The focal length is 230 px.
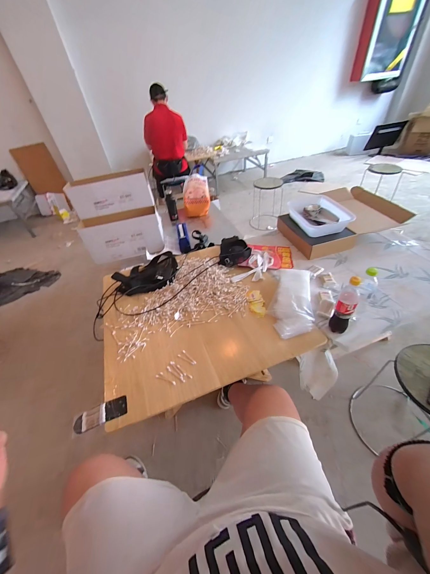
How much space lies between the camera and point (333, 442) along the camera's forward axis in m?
1.004

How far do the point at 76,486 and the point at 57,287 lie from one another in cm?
175.2

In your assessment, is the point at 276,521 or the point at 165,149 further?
the point at 165,149

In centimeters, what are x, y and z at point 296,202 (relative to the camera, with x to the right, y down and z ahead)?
(46.1, -47.9, 129.1)

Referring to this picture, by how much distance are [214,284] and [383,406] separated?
1031 mm

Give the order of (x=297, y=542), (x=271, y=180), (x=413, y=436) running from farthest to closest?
(x=271, y=180) → (x=413, y=436) → (x=297, y=542)

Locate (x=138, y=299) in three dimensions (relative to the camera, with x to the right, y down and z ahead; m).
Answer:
(-0.348, 0.059, 1.035)

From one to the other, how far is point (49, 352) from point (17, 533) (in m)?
0.838

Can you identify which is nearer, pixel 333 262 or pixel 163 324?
pixel 163 324

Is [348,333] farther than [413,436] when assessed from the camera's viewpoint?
No

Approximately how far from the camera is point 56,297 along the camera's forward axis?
5.963ft

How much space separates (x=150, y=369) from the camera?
786mm

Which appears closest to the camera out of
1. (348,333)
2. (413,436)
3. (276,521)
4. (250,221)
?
(276,521)

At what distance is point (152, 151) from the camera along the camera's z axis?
7.166 ft

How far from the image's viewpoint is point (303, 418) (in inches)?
43.64

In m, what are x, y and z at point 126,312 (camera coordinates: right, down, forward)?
(-0.382, 0.111, 0.979)

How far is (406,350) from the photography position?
857 millimetres

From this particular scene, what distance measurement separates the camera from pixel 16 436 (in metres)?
1.112

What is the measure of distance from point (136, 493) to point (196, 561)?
229mm

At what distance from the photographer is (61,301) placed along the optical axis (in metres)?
1.752

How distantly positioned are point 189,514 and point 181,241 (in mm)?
1144

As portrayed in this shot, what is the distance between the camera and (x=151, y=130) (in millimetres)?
2073

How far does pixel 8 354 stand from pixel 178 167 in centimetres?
198.4
